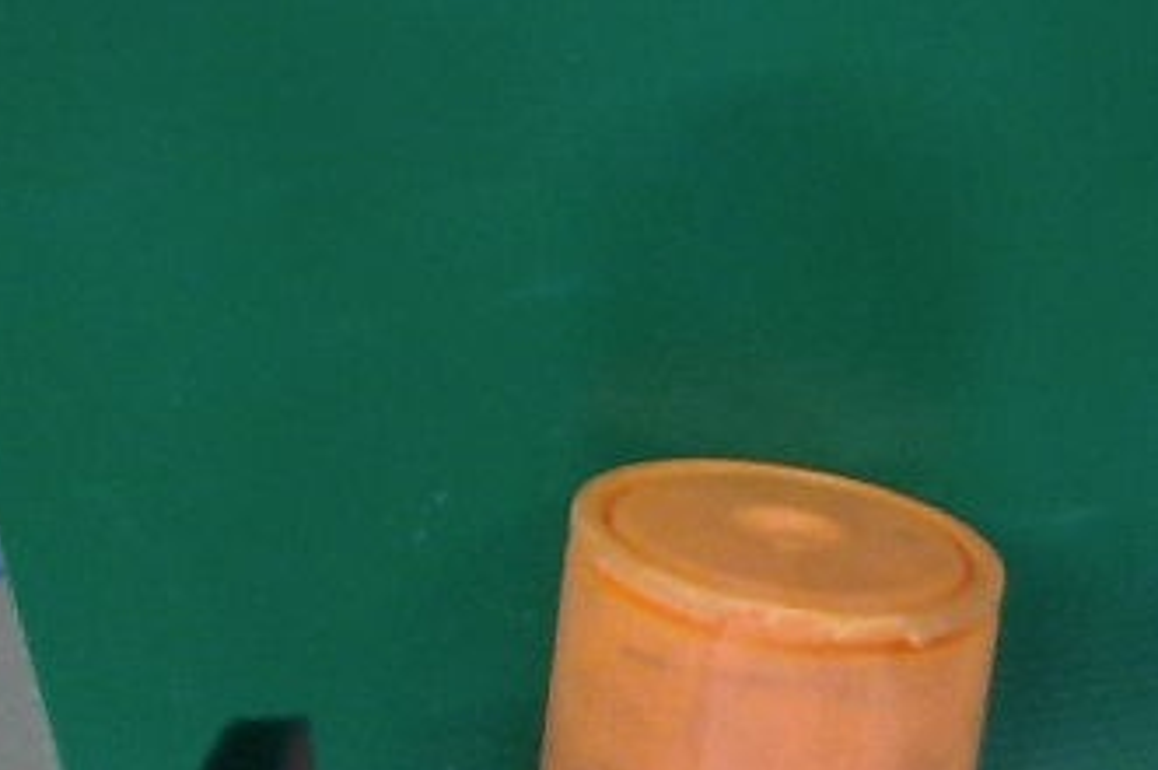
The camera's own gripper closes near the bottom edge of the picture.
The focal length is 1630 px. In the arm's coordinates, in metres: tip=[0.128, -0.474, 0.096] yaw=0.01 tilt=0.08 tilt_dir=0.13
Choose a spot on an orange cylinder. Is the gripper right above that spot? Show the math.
Orange cylinder: at (778, 631)
Spot straight below the gripper: (798, 747)
Error right in the image ≈ -0.002 m
Error up in the image ≈ 0.015 m
Image right, in the arm's axes = (cos(yaw), sin(yaw)) = (cos(0.01), sin(0.01)) = (1.000, 0.010)
Image up, in the arm's axes = (-sin(yaw), cos(yaw)) = (-0.010, 1.000)
Move = error right × image right + error up × image up = -0.002 × (1.000, 0.010) + 0.015 × (-0.010, 1.000) = (-0.002, 0.015) m
New position = tip + move = (0.128, -0.474) + (-0.002, 0.015) = (0.126, -0.459) m
Length of the move = √((-0.002)² + 0.015²) = 0.015 m
Lined up (within 0.02 m)? 0.015 < 0.02, so yes
